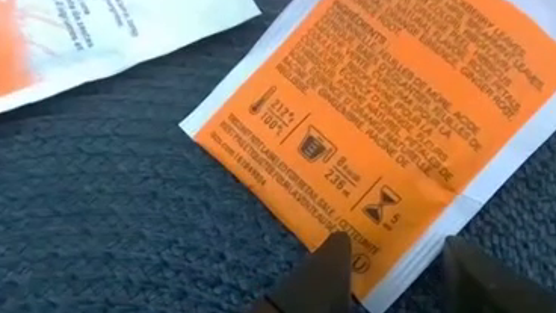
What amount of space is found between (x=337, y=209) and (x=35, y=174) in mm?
67

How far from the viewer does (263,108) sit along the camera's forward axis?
0.116 meters

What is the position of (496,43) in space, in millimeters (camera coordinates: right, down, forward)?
(48, -25, 105)

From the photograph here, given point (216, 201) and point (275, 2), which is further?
point (275, 2)

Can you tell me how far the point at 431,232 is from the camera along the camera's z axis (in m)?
0.102

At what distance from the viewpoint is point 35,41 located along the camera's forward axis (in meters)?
0.131

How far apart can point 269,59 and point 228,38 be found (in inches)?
0.65

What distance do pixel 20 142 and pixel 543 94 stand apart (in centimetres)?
11.7

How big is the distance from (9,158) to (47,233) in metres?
0.021

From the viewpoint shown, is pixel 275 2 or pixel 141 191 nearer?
pixel 141 191

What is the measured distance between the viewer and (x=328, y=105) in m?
0.112

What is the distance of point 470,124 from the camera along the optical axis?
103 millimetres

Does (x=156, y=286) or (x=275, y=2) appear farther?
(x=275, y=2)

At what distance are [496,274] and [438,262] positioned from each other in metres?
0.019

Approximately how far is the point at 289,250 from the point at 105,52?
0.225ft

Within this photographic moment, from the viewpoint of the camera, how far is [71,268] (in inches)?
4.09

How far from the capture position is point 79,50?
12.9 cm

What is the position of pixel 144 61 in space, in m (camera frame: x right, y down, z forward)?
(-0.032, -0.023, 0.127)

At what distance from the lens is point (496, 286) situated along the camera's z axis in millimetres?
77

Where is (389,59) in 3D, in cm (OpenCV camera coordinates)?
(2.6, -2.2, 11.1)

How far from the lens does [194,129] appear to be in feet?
0.383
